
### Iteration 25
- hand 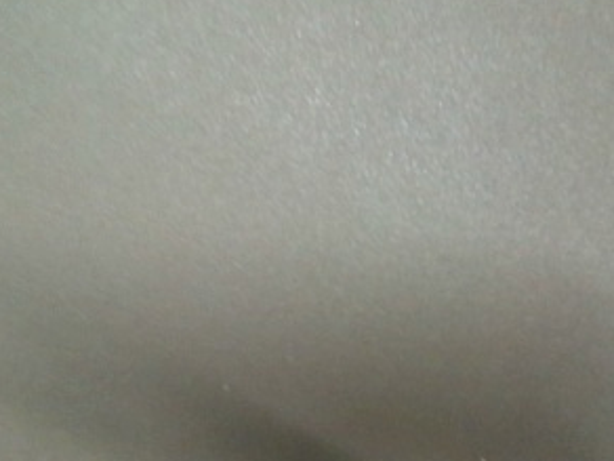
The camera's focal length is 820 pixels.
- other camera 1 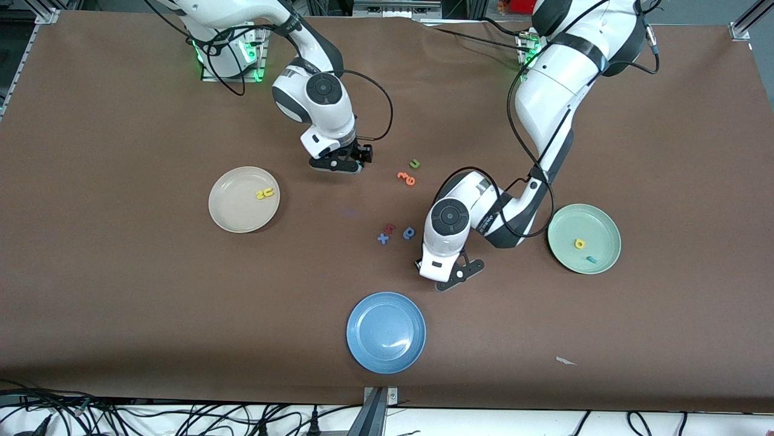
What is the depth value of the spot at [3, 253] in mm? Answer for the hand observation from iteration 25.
Approximately 165 millimeters.

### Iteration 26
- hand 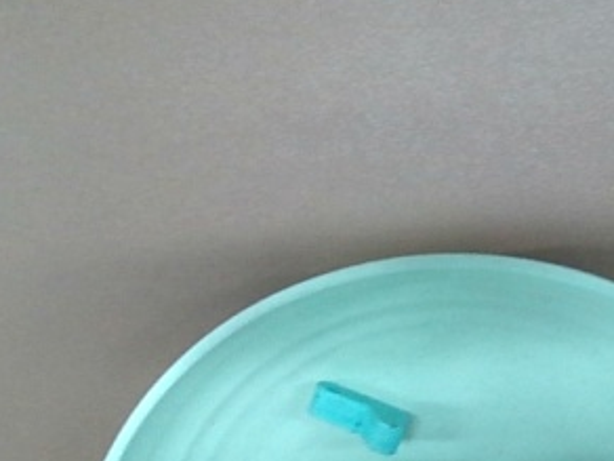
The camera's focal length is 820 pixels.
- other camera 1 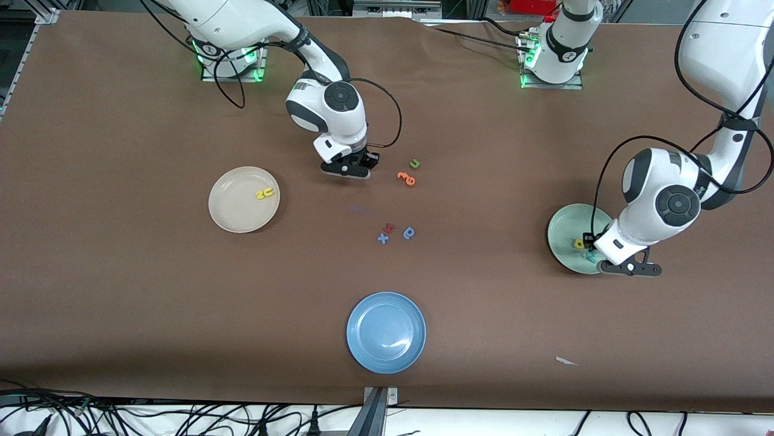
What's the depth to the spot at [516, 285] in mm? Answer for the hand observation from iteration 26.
Approximately 179 millimeters.
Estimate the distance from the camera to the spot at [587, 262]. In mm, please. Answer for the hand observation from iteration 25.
Approximately 152 millimeters.
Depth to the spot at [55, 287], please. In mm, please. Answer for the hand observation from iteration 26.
Approximately 228 millimeters.
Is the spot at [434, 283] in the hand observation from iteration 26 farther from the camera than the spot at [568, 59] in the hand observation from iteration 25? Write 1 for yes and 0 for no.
1
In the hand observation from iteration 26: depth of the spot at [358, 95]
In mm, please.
Approximately 206 millimeters.
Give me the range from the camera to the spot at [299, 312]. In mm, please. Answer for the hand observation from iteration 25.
Approximately 158 millimeters.
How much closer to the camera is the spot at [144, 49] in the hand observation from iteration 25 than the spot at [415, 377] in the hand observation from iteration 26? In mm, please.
39 millimeters.
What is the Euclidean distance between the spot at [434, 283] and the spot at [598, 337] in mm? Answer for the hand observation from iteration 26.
Approximately 41 millimeters.
